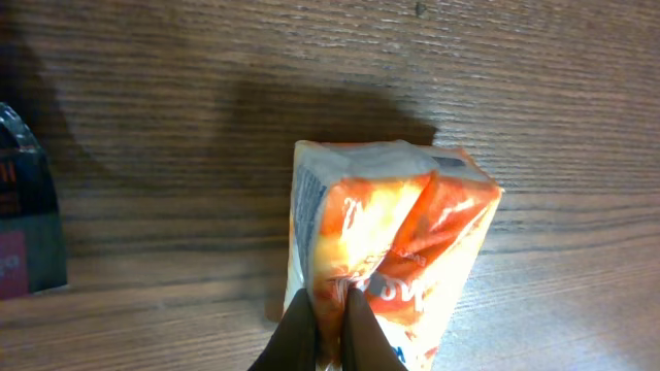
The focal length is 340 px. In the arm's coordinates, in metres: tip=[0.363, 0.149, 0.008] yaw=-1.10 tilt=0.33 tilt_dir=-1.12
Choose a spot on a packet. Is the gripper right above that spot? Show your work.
Packet: at (33, 254)
Spot straight below the gripper: (326, 307)
Error right in the picture ≈ -0.061 m
Error up in the picture ≈ 0.031 m
Picture right, in the arm's axes = (cos(yaw), sin(yaw)) = (cos(-1.10), sin(-1.10)) = (0.454, -0.891)
Picture up, in the arm's axes = (-sin(yaw), cos(yaw)) = (0.891, 0.454)
Move = error right × picture right + error up × picture up = -0.061 × (0.454, -0.891) + 0.031 × (0.891, 0.454) = (0.000, 0.068) m
Target = tip + move = (0.363, 0.149) + (0.000, 0.068) = (0.363, 0.217) m
Distance to move = √(0.000² + 0.068²) = 0.068 m
Lined up (within 0.02 m)? 0.068 ≥ 0.02, so no
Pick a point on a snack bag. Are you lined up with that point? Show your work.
Snack bag: at (395, 200)
Spot straight below the gripper: (326, 307)
Error right in the picture ≈ 0.012 m
Error up in the picture ≈ 0.037 m
Picture right, in the arm's axes = (cos(yaw), sin(yaw)) = (cos(-1.10), sin(-1.10)) = (0.454, -0.891)
Picture up, in the arm's axes = (-sin(yaw), cos(yaw)) = (0.891, 0.454)
Move = error right × picture right + error up × picture up = 0.012 × (0.454, -0.891) + 0.037 × (0.891, 0.454) = (0.038, 0.006) m
Target = tip + move = (0.363, 0.149) + (0.038, 0.006) = (0.401, 0.155) m
Distance to move = √(0.038² + 0.006²) = 0.038 m
Lined up (within 0.02 m)? 0.038 ≥ 0.02, so no
